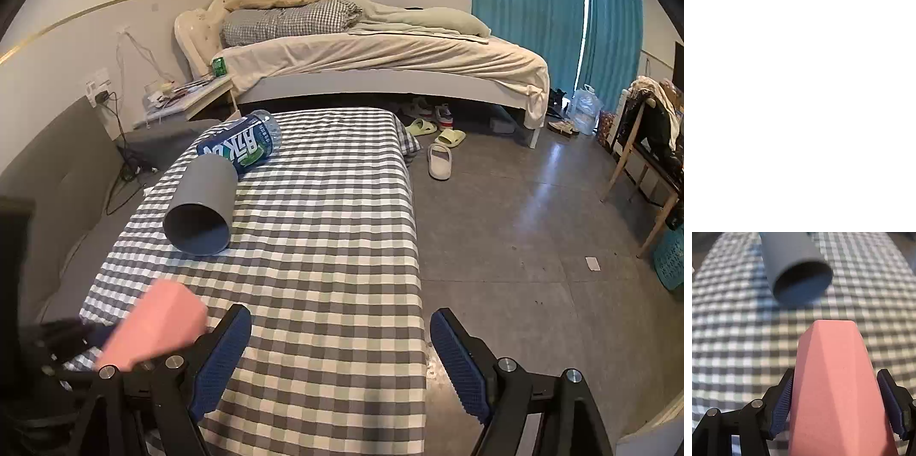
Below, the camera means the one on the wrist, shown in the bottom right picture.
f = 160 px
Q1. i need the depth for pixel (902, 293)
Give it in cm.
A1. The z-distance from the camera to pixel (902, 293) is 20.6 centimetres.

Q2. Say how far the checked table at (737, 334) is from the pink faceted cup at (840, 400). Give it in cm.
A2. The 3D distance between the checked table at (737, 334) and the pink faceted cup at (840, 400) comes to 14.7 centimetres.

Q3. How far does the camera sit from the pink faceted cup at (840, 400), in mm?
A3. The pink faceted cup at (840, 400) appears at a camera distance of 80 millimetres.

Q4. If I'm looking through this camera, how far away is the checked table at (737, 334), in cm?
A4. From the viewpoint of this photo, the checked table at (737, 334) is 18.2 centimetres away.

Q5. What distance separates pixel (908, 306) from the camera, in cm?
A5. From the lens, pixel (908, 306) is about 19.5 centimetres away.

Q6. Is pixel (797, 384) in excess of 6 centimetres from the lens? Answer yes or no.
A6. yes

